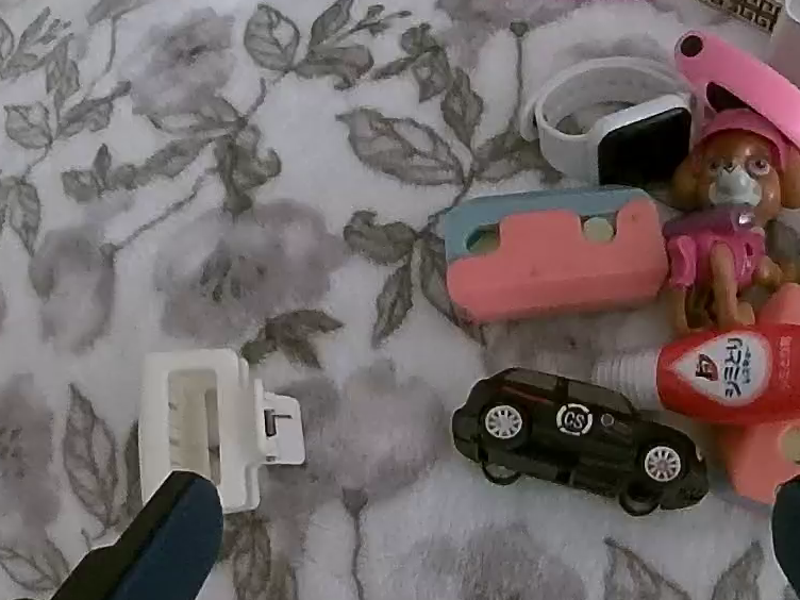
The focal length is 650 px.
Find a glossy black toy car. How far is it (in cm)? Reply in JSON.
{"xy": [522, 421], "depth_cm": 17.3}
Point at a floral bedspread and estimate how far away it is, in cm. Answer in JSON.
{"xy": [190, 80], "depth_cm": 26.9}
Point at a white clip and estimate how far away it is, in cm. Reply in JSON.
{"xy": [215, 421], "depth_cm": 19.1}
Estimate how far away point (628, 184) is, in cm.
22.6
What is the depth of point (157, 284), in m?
0.23
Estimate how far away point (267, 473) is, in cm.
20.2
